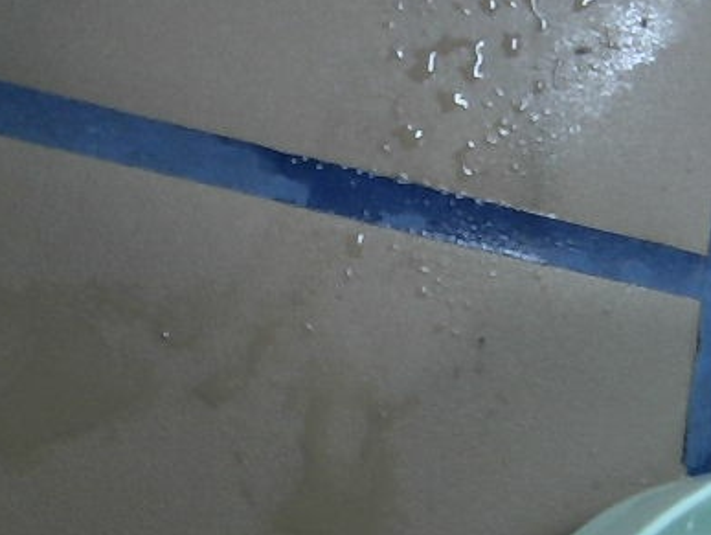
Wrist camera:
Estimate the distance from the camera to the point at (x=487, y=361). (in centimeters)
around 16.8 centimeters
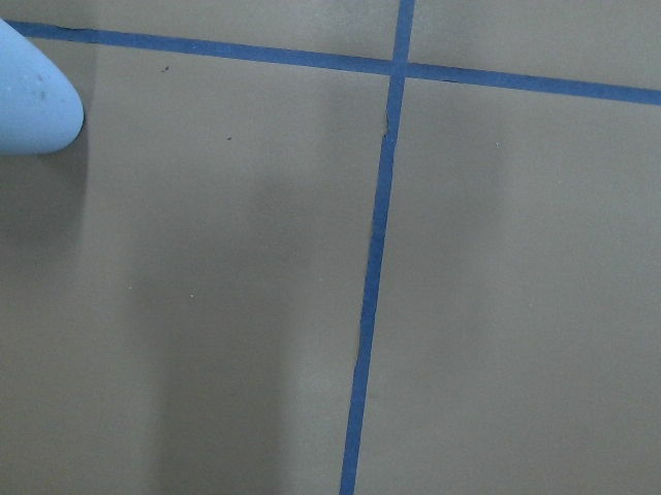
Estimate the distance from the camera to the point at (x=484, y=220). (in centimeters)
around 33.0 centimeters
